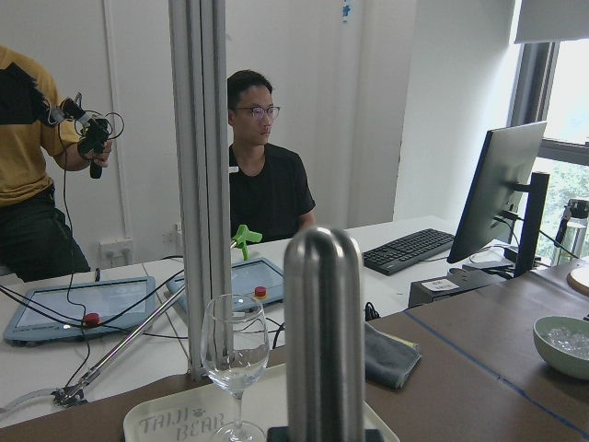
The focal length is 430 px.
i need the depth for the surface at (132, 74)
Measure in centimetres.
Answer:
221.0 centimetres
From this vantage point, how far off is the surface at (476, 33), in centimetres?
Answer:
236.9 centimetres
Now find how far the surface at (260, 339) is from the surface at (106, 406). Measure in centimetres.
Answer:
28.3 centimetres
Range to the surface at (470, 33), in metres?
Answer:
2.344 metres
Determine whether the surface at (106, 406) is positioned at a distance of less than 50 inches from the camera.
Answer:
Yes
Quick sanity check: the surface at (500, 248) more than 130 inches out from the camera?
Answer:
No
